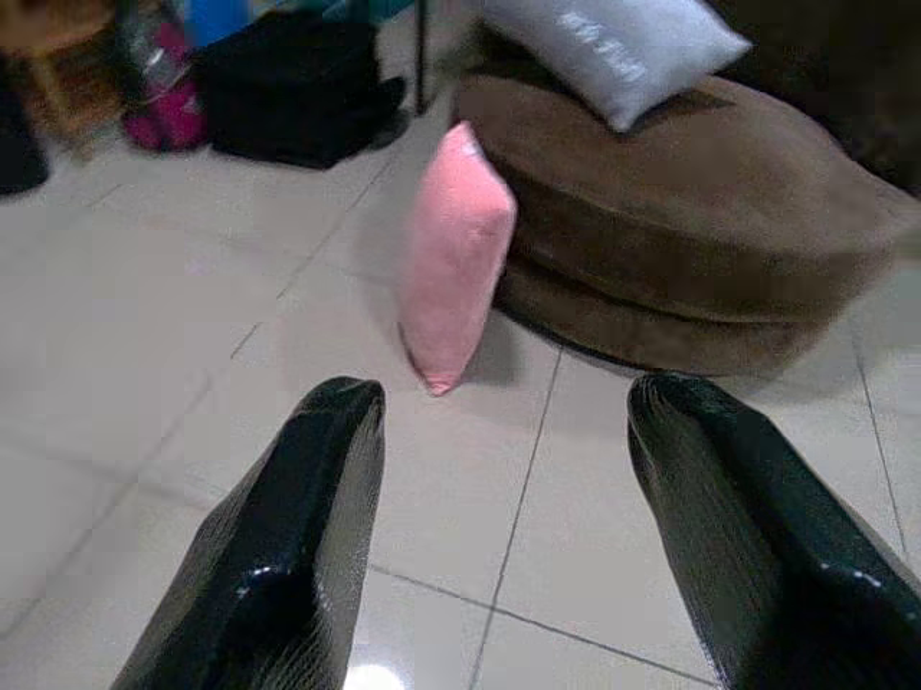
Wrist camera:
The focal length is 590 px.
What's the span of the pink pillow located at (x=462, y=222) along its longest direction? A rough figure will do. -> about 0.37 meters
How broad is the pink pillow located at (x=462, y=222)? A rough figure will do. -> about 0.15 meters
